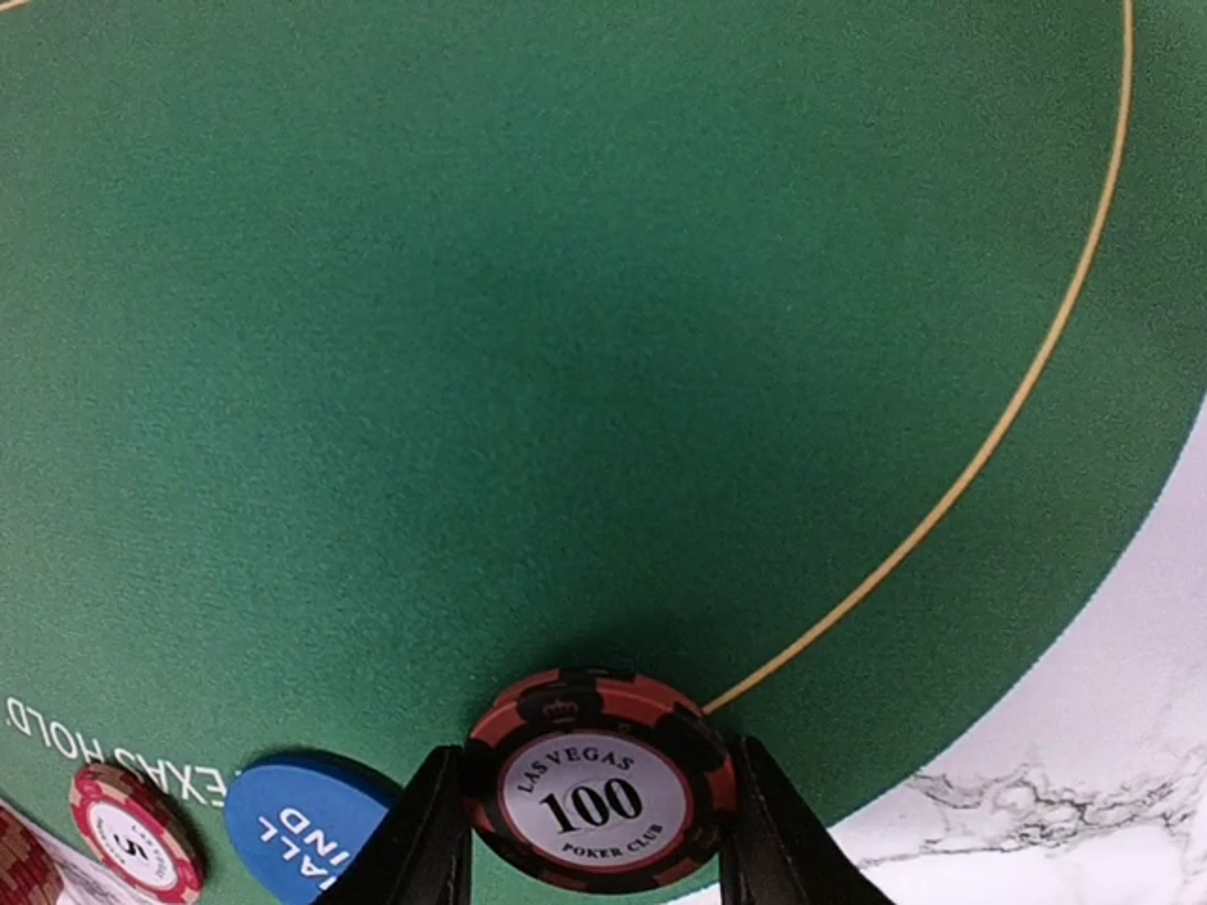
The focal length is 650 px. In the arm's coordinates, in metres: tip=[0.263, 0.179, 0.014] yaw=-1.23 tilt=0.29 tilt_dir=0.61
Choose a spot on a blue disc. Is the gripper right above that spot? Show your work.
Blue disc: at (302, 824)
Spot straight below the gripper: (595, 776)
Error right in the picture ≈ -0.056 m
Error up in the picture ≈ -0.019 m
Picture right, in the arm's axes = (cos(yaw), sin(yaw)) = (cos(-1.23), sin(-1.23)) = (0.334, -0.942)
Picture up, in the arm's axes = (-sin(yaw), cos(yaw)) = (0.942, 0.334)
Move = error right × picture right + error up × picture up = -0.056 × (0.334, -0.942) + (-0.019) × (0.942, 0.334) = (-0.037, 0.046) m
Target = tip + move = (0.263, 0.179) + (-0.037, 0.046) = (0.226, 0.225) m
Distance to move = √((-0.037)² + 0.046²) = 0.059 m
Lined up (within 0.02 m)? 0.059 ≥ 0.02, so no
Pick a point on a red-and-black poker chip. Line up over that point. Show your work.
Red-and-black poker chip: at (602, 783)
Spot straight below the gripper: (595, 776)
Error right in the picture ≈ 0.002 m
Error up in the picture ≈ 0.009 m
Picture right, in the arm's axes = (cos(yaw), sin(yaw)) = (cos(-1.23), sin(-1.23)) = (0.334, -0.942)
Picture up, in the arm's axes = (-sin(yaw), cos(yaw)) = (0.942, 0.334)
Move = error right × picture right + error up × picture up = 0.002 × (0.334, -0.942) + 0.009 × (0.942, 0.334) = (0.009, 0.001) m
Target = tip + move = (0.263, 0.179) + (0.009, 0.001) = (0.272, 0.180) m
Distance to move = √(0.009² + 0.001²) = 0.009 m
Already lined up (within 0.02 m)? 0.009 < 0.02, so yes
